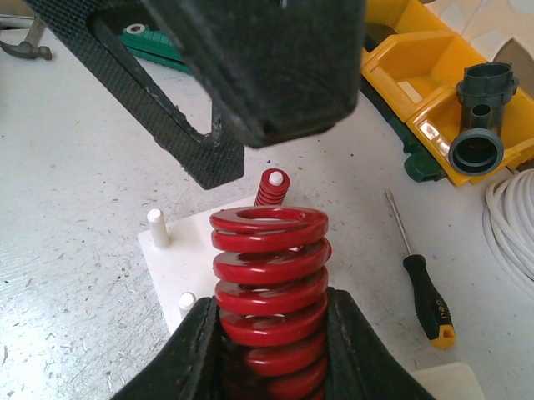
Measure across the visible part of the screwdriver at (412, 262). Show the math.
Real span: about 18.9 cm
Opposite edges: (385, 194), (447, 348)
Span in the image = sqrt((447 - 385)^2 + (348 - 194)^2) = 166 px
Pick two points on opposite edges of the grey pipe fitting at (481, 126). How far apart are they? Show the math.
Real span: about 14.8 cm
Opposite edges: (477, 173), (489, 62)
Span in the image = sqrt((489 - 477)^2 + (173 - 62)^2) = 112 px
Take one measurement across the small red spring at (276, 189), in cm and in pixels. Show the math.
Real span: about 2.8 cm
Opposite edges: (259, 185), (286, 192)
Span in the image = sqrt((286 - 259)^2 + (192 - 185)^2) = 28 px
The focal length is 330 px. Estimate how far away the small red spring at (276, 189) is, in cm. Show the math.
Distance from the camera = focal length * real span / span in the image = 330 * 2.8 / 28 = 33.0 cm
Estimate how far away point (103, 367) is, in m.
0.27
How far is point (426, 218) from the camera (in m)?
0.42
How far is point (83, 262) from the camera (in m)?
0.31
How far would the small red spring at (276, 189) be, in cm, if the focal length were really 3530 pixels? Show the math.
Distance from the camera = focal length * real span / span in the image = 3530 * 2.8 / 28 = 353.0 cm
